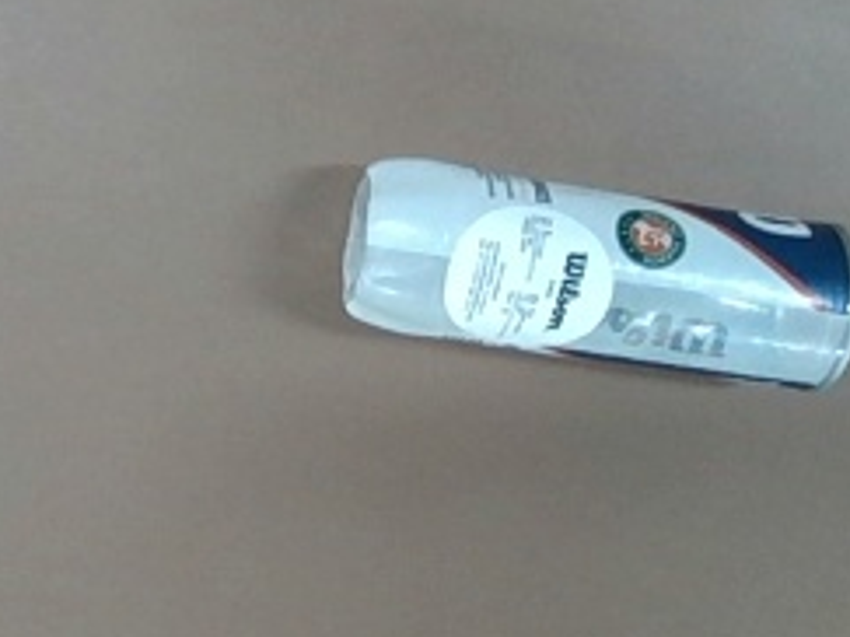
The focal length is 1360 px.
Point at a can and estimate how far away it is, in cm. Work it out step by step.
Position in the image: (470, 253)
Edge pixels: (592, 357), (616, 194)
Size in pixels = sqrt((616 - 592)^2 + (357 - 194)^2) = 165 px
Physical size: about 6.9 cm
Depth = focal length * physical size / size in pixels = 1360 * 6.9 / 165 = 56.9 cm
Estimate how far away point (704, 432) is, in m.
0.642
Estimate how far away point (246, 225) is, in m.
0.623
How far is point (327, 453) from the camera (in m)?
0.633
